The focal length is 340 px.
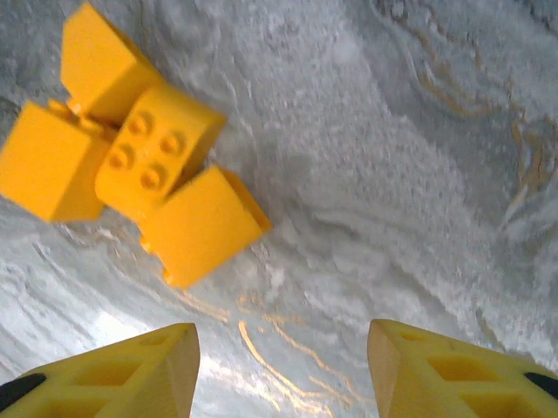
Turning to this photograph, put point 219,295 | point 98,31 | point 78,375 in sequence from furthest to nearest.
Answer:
point 219,295 → point 98,31 → point 78,375

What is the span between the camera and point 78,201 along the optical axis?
0.14m

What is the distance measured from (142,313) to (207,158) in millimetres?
80

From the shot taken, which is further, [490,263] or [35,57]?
[35,57]

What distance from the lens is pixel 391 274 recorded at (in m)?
0.15

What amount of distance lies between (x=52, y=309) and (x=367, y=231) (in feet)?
0.52

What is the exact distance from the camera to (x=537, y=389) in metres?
0.06

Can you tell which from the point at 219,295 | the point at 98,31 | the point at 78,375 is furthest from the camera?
the point at 219,295

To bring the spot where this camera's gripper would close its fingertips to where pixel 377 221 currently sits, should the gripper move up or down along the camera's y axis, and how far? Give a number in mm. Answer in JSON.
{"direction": "up", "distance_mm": 30}

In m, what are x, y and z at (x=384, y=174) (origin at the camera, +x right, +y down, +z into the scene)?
(0.046, -0.015, 0.150)

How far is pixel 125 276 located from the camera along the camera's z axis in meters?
0.16

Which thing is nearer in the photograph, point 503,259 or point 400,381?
point 400,381

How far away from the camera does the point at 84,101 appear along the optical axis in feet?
0.43

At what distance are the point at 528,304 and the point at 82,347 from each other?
206 mm

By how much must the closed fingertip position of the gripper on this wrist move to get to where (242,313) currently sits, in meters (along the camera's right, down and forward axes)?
(-0.018, 0.013, 0.063)

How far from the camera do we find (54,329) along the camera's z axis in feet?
0.55

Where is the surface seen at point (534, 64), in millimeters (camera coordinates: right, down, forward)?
(107, -62, 143)

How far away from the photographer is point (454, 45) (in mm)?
146

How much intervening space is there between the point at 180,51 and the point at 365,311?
0.481 feet

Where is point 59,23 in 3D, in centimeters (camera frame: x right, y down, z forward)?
(-10.8, -9.1, 16.5)

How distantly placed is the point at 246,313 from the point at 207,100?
100 millimetres

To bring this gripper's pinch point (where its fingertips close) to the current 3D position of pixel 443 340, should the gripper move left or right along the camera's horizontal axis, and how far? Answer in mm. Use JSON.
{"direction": "right", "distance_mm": 36}

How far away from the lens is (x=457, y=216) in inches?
5.76

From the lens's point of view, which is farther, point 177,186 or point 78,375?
point 177,186

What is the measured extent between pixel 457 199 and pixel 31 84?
0.685 feet

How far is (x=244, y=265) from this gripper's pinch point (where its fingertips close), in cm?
6.6

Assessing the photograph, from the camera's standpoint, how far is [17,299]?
16.8 centimetres
